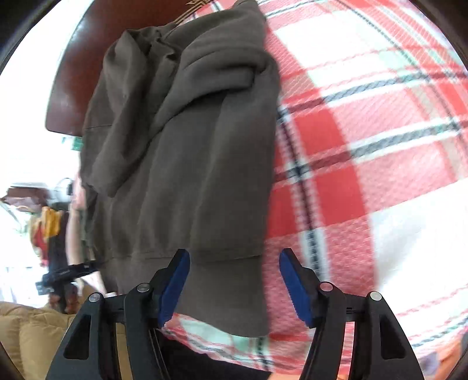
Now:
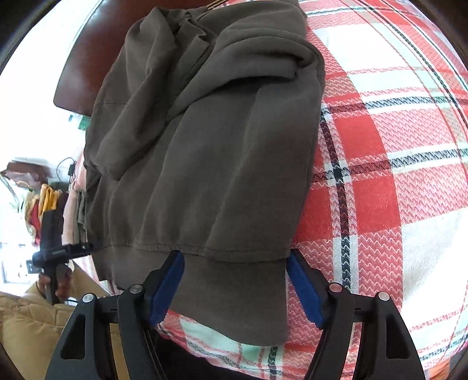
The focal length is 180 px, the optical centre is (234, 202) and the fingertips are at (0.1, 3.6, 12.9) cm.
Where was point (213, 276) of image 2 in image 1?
[198, 276]
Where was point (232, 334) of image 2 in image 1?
[222, 326]
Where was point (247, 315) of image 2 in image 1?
[231, 309]
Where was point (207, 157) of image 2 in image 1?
[184, 168]
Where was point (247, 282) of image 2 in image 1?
[227, 279]
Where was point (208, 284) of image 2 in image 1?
[195, 284]
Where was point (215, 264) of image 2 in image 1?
[198, 265]
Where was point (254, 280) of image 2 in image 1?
[234, 276]
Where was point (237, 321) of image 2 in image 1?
[224, 312]
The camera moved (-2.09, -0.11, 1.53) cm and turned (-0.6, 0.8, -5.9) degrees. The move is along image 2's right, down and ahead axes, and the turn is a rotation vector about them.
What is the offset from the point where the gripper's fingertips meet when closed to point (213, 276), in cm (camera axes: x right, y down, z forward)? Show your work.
Match in image 1: (198, 276)
Lens distortion: too large to triangulate
Depth ≈ 12.6 cm
Right of the camera ≈ -1.5 cm
Down from the camera ≈ 5.5 cm
Offset = (right, down, depth) − fingertips = (-1.5, 5.5, 12.6) − (0.1, 3.6, 12.9) = (-1.6, 1.9, -0.3) cm
Is that point where the fingertips would close? maybe
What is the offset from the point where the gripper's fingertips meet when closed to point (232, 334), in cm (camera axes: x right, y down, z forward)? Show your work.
Match in image 1: (222, 326)
Lens distortion: too large to triangulate
Depth ≈ 11.1 cm
Right of the camera ≈ -0.1 cm
Down from the camera ≈ 10.1 cm
Offset = (right, down, depth) − fingertips = (-0.1, 10.1, 11.1) − (0.1, 3.6, 12.9) = (-0.2, 6.5, -1.8) cm
Is that point where the fingertips would close? no
